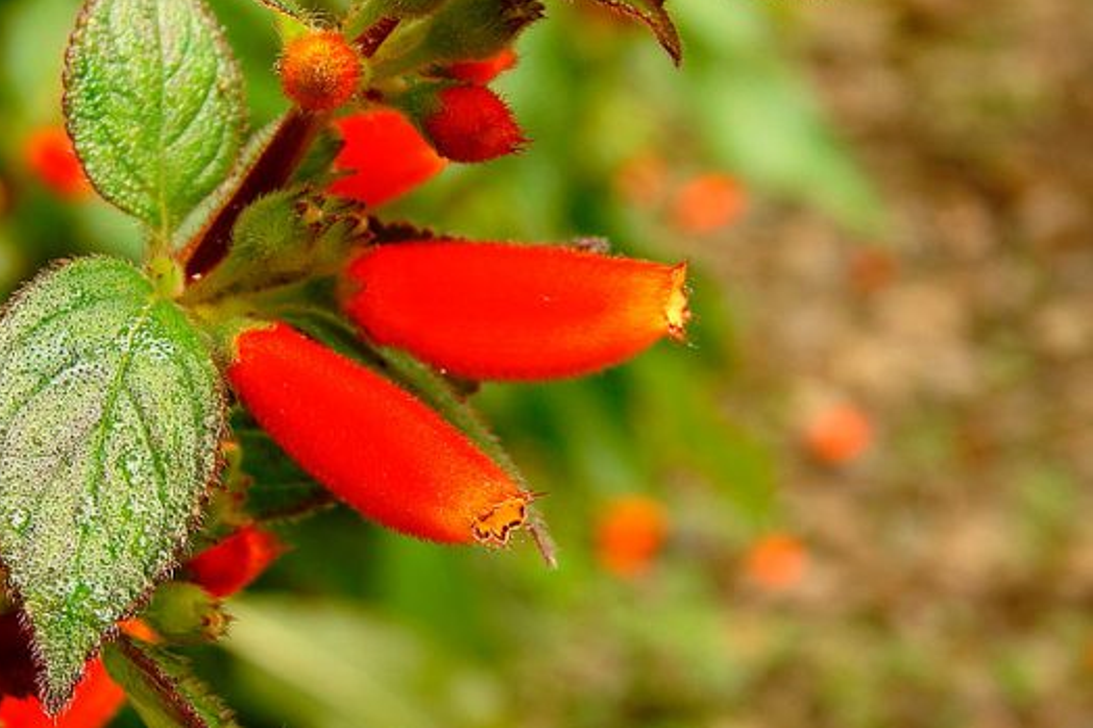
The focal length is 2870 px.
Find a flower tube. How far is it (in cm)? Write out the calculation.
Position in the image: (514, 307)
Edge pixels: (343, 299), (685, 316)
Apparent span = √((685 − 343)² + (316 − 299)²) = 342 px
True span ≈ 2.4 cm
Depth = focal length × true span ÷ apparent span = 2870 × 2.4 ÷ 342 = 20.1 cm
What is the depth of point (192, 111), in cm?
20.7
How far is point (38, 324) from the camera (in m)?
0.19
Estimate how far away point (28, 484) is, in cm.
17.8
